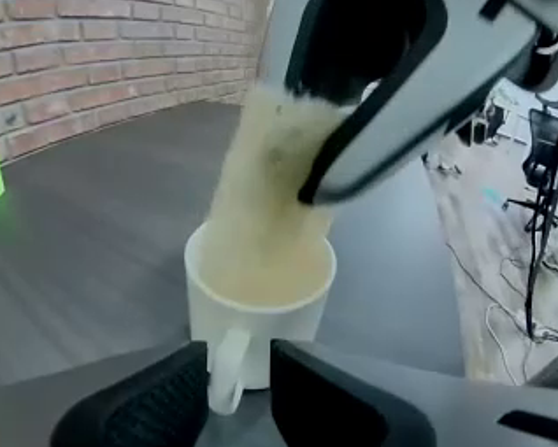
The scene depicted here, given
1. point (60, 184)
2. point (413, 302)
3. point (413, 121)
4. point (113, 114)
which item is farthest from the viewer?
point (113, 114)

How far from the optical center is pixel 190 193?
391 millimetres

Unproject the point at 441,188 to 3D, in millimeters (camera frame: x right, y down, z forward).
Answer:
(1670, -350, 2571)

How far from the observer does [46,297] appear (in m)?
0.196

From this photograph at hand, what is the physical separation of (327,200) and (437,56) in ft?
0.217

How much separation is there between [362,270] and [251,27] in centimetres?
149.1

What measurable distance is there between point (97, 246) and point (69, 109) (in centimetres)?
53.4

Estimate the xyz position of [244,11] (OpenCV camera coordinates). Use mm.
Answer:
(-145, -1087, 1137)

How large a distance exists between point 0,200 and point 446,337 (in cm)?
64.3

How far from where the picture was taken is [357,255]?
0.311 meters

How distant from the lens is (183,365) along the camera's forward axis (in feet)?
0.246

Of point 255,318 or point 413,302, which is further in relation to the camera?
point 413,302

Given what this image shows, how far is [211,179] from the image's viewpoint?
436 millimetres

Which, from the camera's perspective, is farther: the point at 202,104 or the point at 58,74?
the point at 202,104

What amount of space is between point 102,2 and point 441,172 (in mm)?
3348

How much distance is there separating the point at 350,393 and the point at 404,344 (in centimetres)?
18.7

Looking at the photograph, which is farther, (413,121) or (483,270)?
(483,270)

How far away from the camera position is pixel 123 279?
23.5 cm

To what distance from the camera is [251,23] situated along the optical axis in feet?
4.059

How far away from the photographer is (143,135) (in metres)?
0.608

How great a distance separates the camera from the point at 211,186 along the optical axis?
1.366 feet

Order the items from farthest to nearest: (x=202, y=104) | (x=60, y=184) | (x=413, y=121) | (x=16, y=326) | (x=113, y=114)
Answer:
1. (x=202, y=104)
2. (x=113, y=114)
3. (x=60, y=184)
4. (x=16, y=326)
5. (x=413, y=121)

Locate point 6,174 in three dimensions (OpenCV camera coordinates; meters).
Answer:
(-0.559, -0.102, 0.380)
